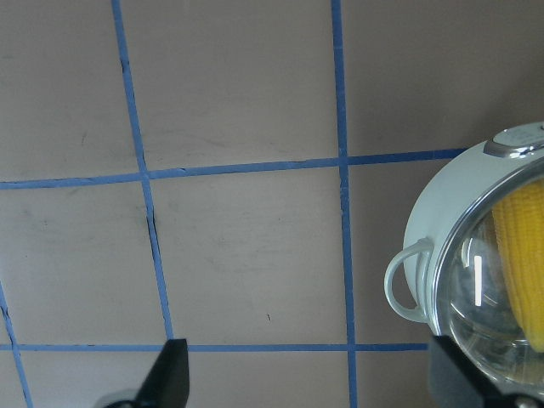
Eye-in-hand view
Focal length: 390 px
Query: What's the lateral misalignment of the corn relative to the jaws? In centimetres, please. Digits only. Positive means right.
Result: 20.4
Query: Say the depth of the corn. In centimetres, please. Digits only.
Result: 34.7
